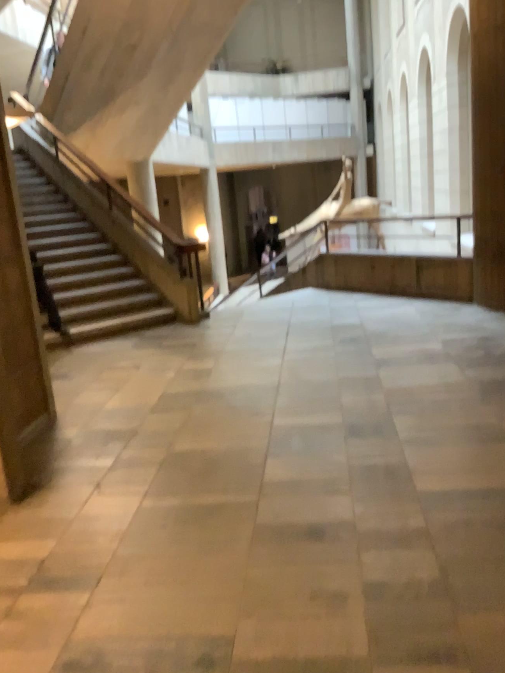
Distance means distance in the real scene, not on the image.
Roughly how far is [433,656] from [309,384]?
9.40 ft

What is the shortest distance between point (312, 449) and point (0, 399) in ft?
5.69

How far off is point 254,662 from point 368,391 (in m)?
2.71

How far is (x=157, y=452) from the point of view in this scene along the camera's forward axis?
3814mm

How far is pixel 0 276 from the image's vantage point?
3.74 m

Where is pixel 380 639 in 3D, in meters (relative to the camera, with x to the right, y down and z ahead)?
(0.43, 1.02, 2.14)

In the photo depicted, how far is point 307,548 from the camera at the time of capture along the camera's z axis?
2.69 m

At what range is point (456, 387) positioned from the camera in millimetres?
4419

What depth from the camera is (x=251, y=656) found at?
2.11 meters

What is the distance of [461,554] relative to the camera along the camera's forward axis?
2544 mm

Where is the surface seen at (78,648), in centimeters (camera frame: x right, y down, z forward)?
(-61, 109, 222)

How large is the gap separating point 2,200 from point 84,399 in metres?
1.61

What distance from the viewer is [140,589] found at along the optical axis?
98.7 inches

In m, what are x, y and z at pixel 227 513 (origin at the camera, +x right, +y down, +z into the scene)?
(-0.12, 0.85, 3.04)

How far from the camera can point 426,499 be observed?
2.99 metres

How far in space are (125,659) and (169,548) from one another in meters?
0.66

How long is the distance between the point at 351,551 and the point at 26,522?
62.8 inches

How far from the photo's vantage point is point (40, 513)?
3.19 m
